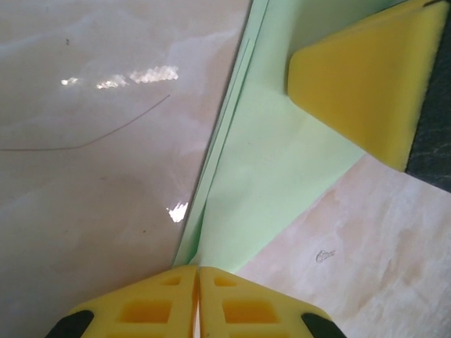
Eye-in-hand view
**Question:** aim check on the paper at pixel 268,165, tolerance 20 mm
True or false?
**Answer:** False

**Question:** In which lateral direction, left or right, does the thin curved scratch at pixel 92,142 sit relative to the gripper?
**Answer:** Left

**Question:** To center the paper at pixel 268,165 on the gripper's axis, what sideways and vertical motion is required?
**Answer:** Right 0.9 in, up 1.1 in

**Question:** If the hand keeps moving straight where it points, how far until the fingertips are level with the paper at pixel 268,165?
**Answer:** 0.9 in

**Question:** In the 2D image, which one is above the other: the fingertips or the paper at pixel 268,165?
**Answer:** The paper at pixel 268,165

